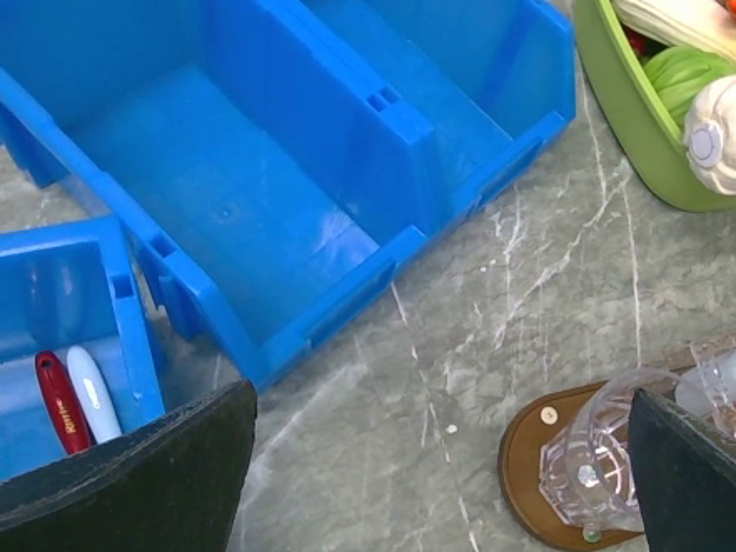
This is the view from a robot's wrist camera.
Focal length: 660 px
Prompt: gap between jaw tips and the red handle at <59, 396>?
Response: 29.6 centimetres

Prompt: gap between jaw tips and the blue bin at <22, 294>?
Response: 26.1 centimetres

